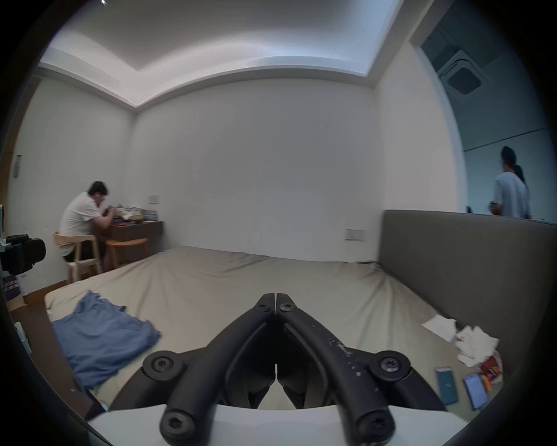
delta depth the spot at x=226, y=217 vs the spot at x=399, y=287 in m? Leave out the unit.
0.66

delta depth the spot at x=194, y=234 vs the spot at x=419, y=184 in m? Leave out the unit.
0.73

Camera-to-spot at x=246, y=239 range in m? Leave out the unit.
1.49

Are the camera and the spot at x=214, y=244 separated by more than 4 m? (yes/no)
no

From where this photo was taken, how far away is the spot at x=327, y=188 in m? Leave out the unit.
1.37

What distance is there between the spot at x=419, y=184 and the spot at x=327, y=188 in m? Leave out the unit.
0.76

